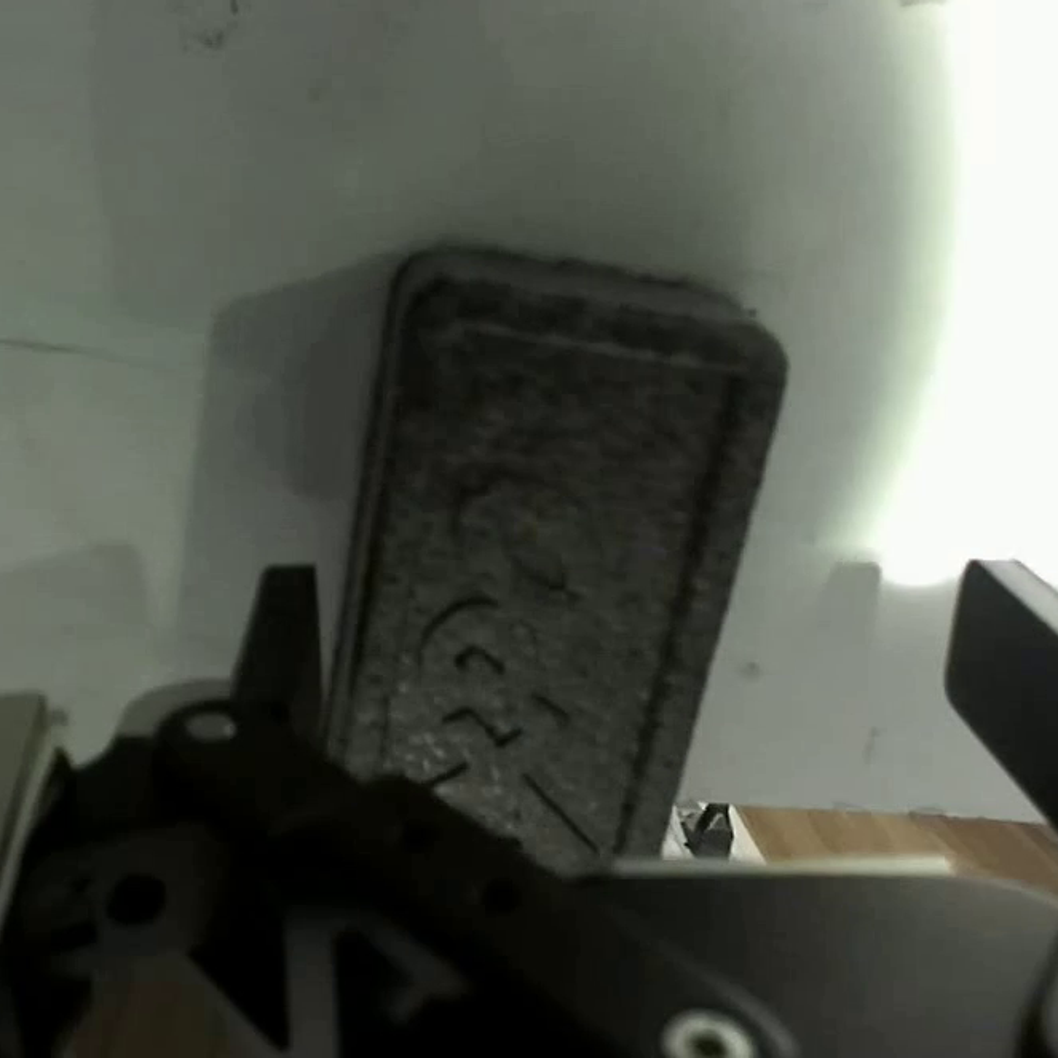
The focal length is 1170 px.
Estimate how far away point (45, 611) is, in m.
0.19
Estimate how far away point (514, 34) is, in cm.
16.5
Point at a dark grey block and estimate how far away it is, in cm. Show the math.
Location: (580, 382)
Edge pixels: (358, 526), (728, 596)
Apparent span = √((728 - 358)² + (596 - 526)²) = 377 px
Actual span ≈ 5.3 cm
Distance from the camera = focal length × actual span / apparent span = 1170 × 5.3 / 377 = 16.4 cm
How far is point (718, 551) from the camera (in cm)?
16.3
